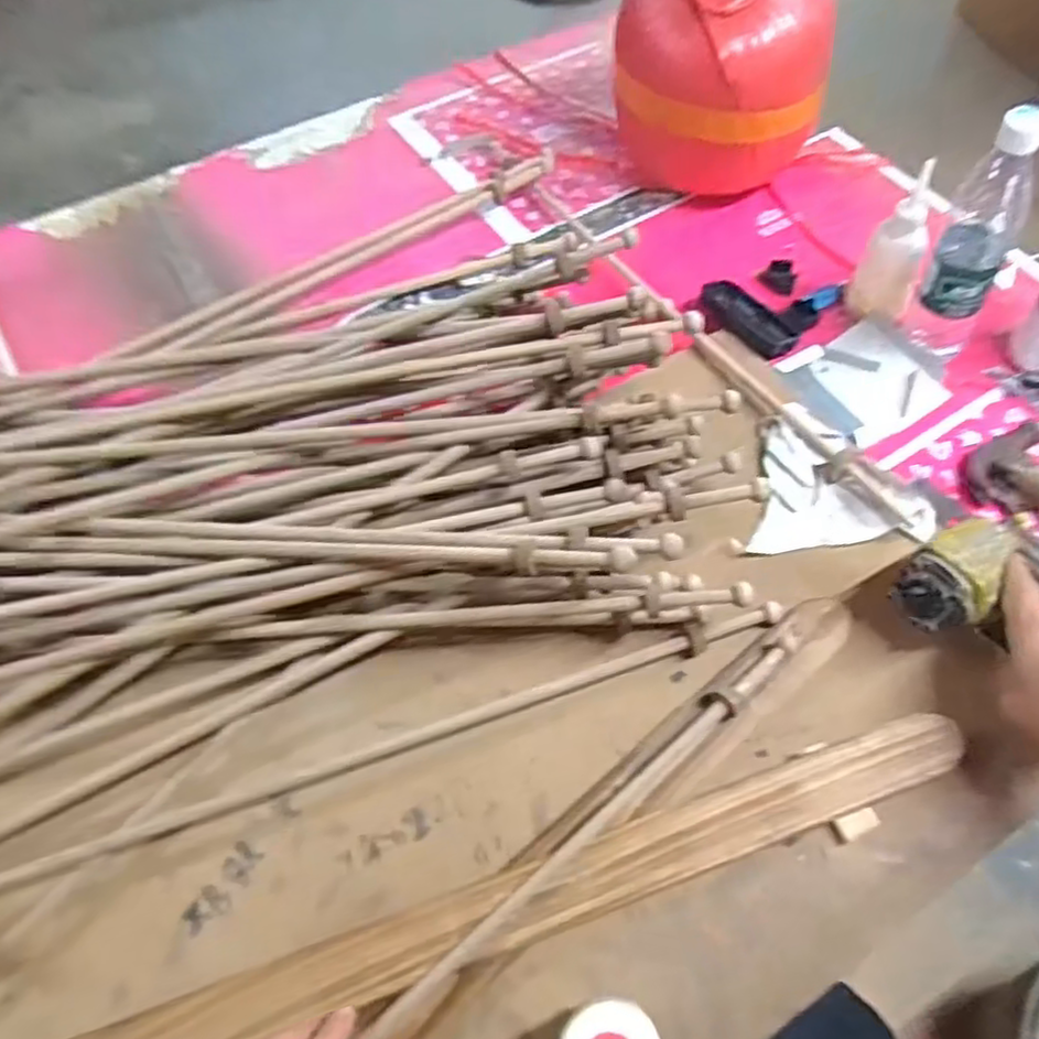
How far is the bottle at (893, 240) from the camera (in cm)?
74.8
